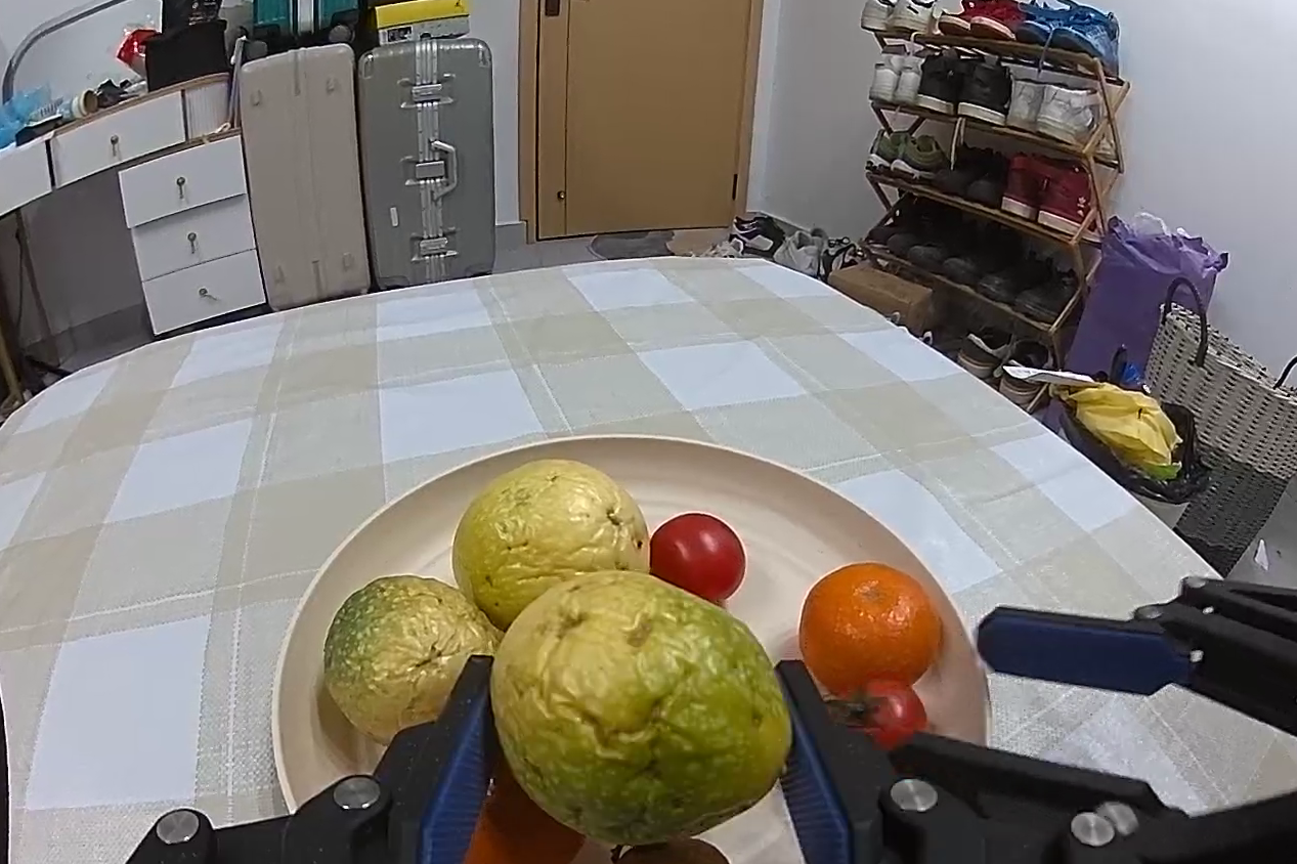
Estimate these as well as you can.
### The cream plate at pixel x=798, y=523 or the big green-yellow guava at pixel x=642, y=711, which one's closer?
the big green-yellow guava

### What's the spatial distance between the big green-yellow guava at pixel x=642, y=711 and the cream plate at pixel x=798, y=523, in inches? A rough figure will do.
around 6 in

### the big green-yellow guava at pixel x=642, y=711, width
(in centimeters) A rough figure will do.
around 4 cm

